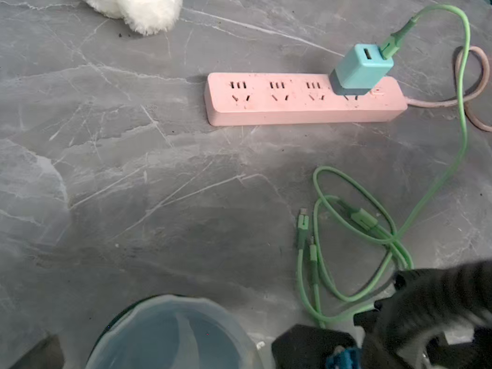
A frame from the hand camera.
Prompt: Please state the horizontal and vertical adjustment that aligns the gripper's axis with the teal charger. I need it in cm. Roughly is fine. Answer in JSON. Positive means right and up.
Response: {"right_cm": 14, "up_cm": 4}

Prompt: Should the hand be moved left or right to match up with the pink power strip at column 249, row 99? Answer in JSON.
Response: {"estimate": "right"}

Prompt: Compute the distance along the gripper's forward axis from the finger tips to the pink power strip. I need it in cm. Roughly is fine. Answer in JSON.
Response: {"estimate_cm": 24}

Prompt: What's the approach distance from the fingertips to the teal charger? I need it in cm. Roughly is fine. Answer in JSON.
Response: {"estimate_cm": 25}

